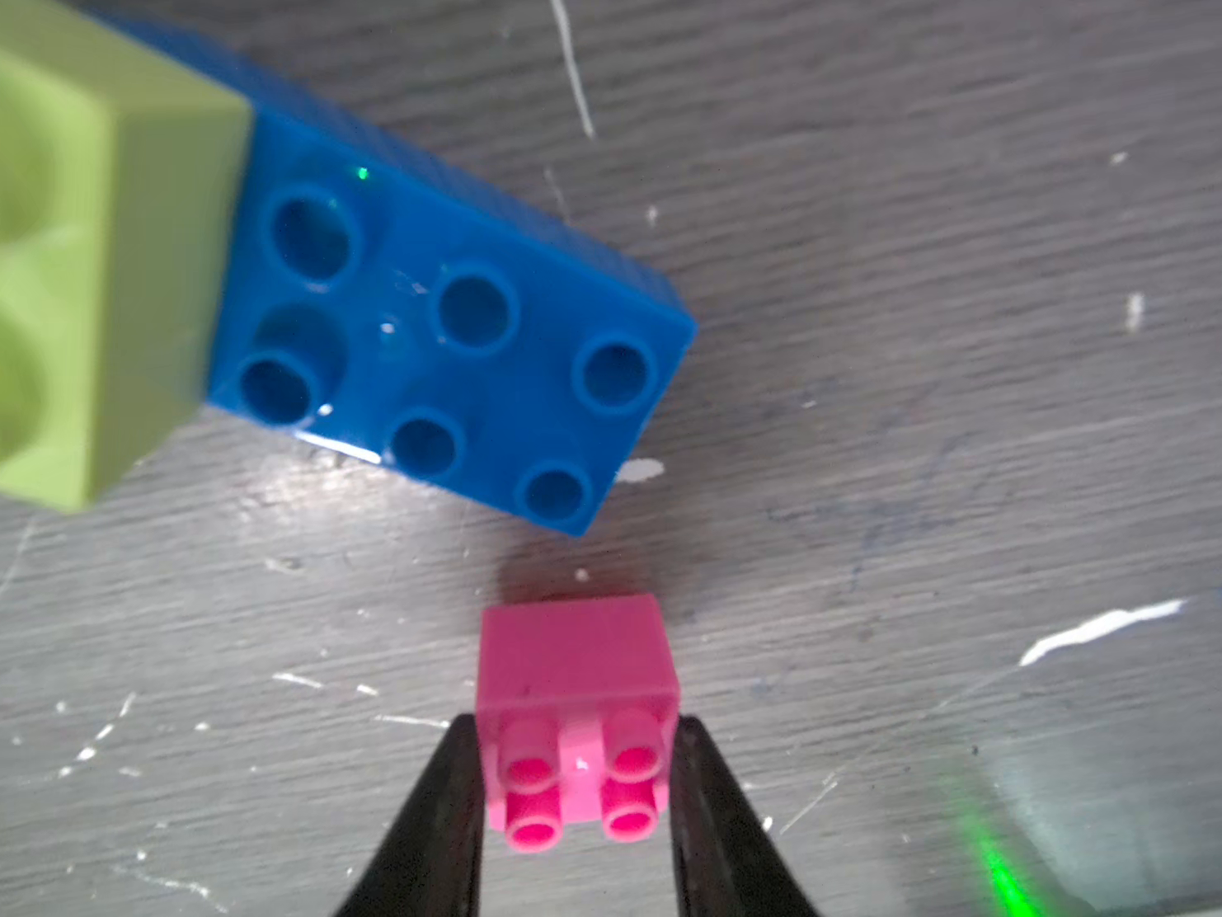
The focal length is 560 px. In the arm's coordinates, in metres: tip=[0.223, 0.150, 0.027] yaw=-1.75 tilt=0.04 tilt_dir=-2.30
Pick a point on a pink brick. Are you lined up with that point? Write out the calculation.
Pink brick: at (573, 663)
Spot straight below the gripper: (595, 743)
Gap right in the image ≈ -0.003 m
Gap up in the image ≈ 0.014 m
Image right, in the arm's axes = (cos(yaw), sin(yaw)) = (cos(-1.75), sin(-1.75)) = (-0.178, -0.984)
Image up, in the arm's axes = (-sin(yaw), cos(yaw)) = (0.984, -0.178)
Move = gap right × image right + gap up × image up = -0.003 × (-0.178, -0.984) + 0.014 × (0.984, -0.178) = (0.014, 0.000) m
Goal = tip + move = (0.223, 0.150) + (0.014, 0.000) = (0.237, 0.150) m
Length of the move = √(0.014² + 0.000²) = 0.014 m
Lined up (within 0.02 m)? 0.014 < 0.02, so yes
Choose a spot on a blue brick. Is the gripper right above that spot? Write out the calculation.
Blue brick: at (445, 329)
Spot straight below the gripper: (595, 743)
Gap right in the image ≈ -0.016 m
Gap up in the image ≈ 0.071 m
Image right, in the arm's axes = (cos(yaw), sin(yaw)) = (cos(-1.75), sin(-1.75)) = (-0.178, -0.984)
Image up, in the arm's axes = (-sin(yaw), cos(yaw)) = (0.984, -0.178)
Move = gap right × image right + gap up × image up = -0.016 × (-0.178, -0.984) + 0.071 × (0.984, -0.178) = (0.073, 0.003) m
Goal = tip + move = (0.223, 0.150) + (0.073, 0.003) = (0.296, 0.153) m
Length of the move = √(0.073² + 0.003²) = 0.073 m
Lined up (within 0.02 m)? 0.073 ≥ 0.02, so no
